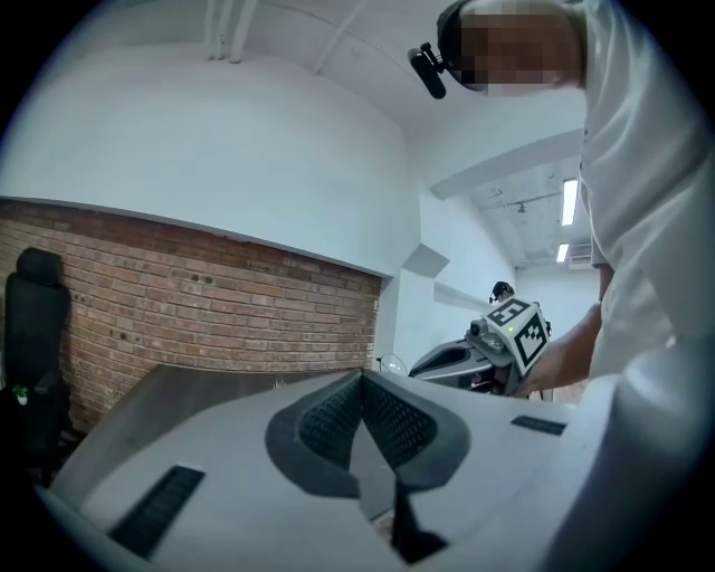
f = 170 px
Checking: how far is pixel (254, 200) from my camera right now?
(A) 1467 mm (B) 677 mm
B

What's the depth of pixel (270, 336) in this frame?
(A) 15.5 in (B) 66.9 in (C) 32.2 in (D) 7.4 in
C

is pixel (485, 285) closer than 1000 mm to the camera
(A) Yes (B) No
B

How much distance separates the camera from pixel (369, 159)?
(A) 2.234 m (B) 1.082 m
B

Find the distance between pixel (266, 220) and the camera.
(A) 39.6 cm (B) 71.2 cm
B

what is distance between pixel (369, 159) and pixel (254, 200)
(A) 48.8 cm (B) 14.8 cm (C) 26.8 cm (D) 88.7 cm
D

